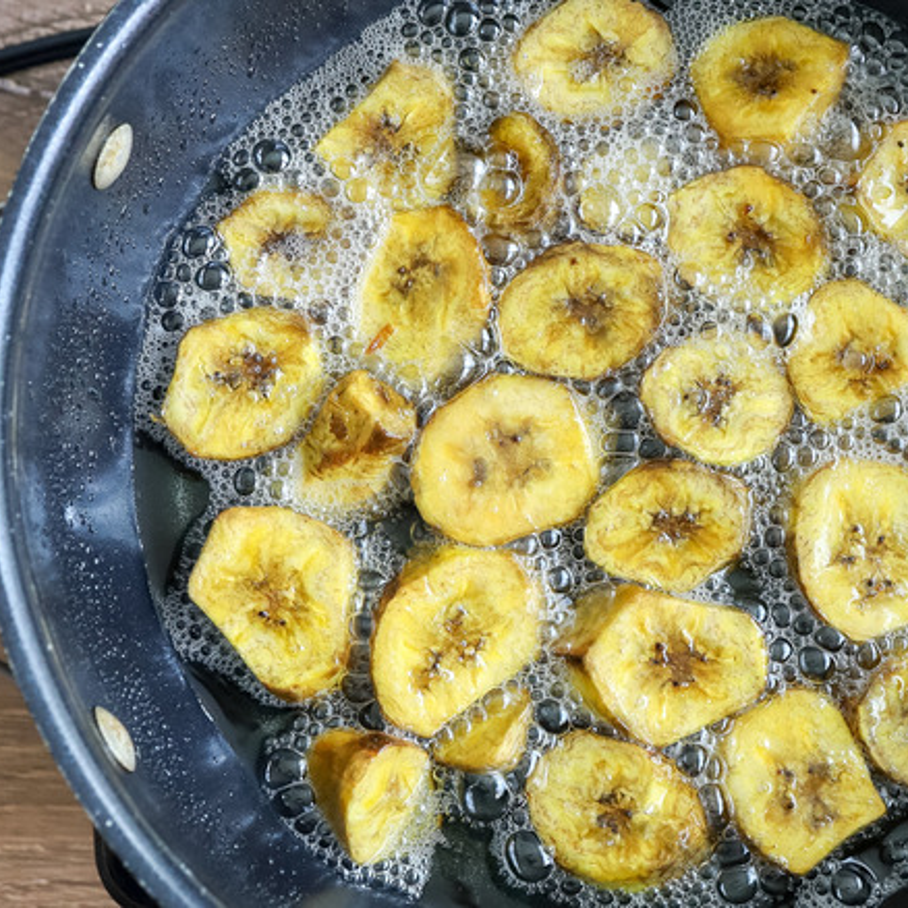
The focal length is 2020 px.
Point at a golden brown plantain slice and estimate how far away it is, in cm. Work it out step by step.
Position in the image: (668, 662)
Edge pixels: (573, 645), (768, 674)
Size in pixels = sqrt((768 - 573)^2 + (674 - 645)^2) = 197 px
Real size ≈ 4.8 cm
Depth = focal length * real size / size in pixels = 2020 * 4.8 / 197 = 49.2 cm
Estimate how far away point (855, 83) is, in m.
0.524
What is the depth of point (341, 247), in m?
0.508
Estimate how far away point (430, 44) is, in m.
0.519
